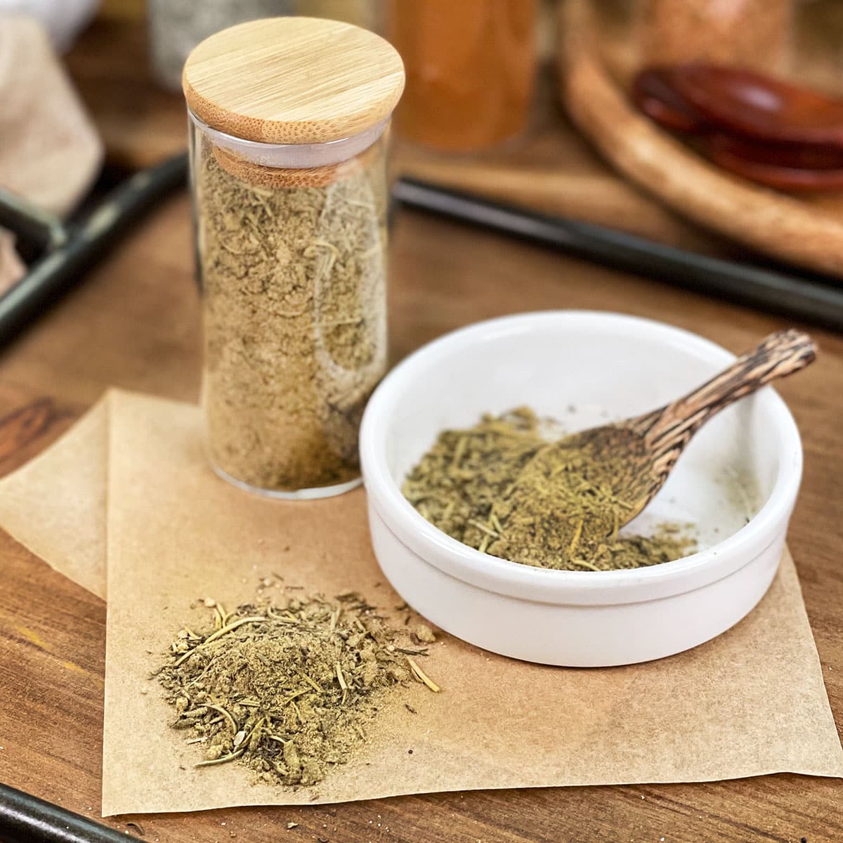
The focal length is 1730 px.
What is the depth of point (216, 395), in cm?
41.5
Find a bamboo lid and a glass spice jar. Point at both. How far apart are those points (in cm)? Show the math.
Bamboo lid: pixel (293, 79), depth ≈ 37.5 cm
Glass spice jar: pixel (291, 246), depth ≈ 38.4 cm
Gap across the image ≈ 3.5 cm
Depth gap = 38.4 - 37.5 = 0.9 cm
Straight-line distance = √(gap across the image² + depth gap²) = √(3.5² + 0.9²) = 3.6 cm
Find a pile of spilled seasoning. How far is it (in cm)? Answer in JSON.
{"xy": [289, 683], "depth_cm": 36.7}
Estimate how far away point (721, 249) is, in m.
0.522
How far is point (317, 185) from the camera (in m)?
0.379
